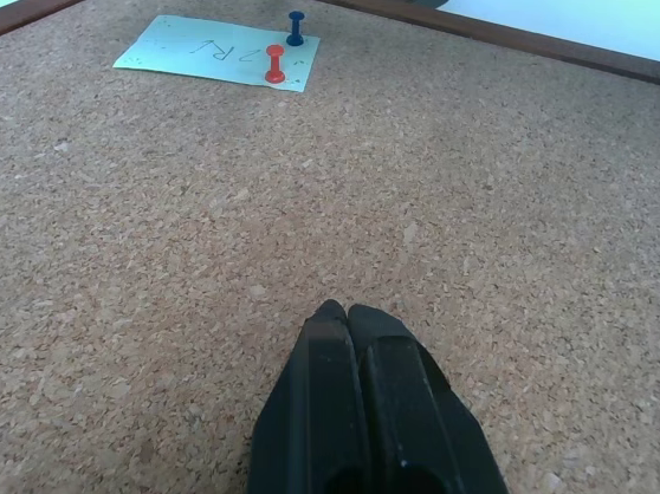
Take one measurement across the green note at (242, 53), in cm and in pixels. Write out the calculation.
Actual size ≈ 7.4 cm
Edge pixels: (137, 40), (311, 63)
Size in the image = √((311 - 137)² + (63 - 40)²) = 176 px
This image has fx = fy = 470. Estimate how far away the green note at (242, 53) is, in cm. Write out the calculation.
Distance from the camera = focal length · actual size / size in the image = 470 · 7.4 / 176 = 19.8 cm
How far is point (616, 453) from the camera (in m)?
0.092
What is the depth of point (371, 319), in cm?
9.6
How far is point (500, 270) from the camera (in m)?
0.122
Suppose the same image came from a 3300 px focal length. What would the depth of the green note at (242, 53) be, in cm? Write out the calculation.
Distance from the camera = focal length · actual size / size in the image = 3300 · 7.4 / 176 = 138.8 cm
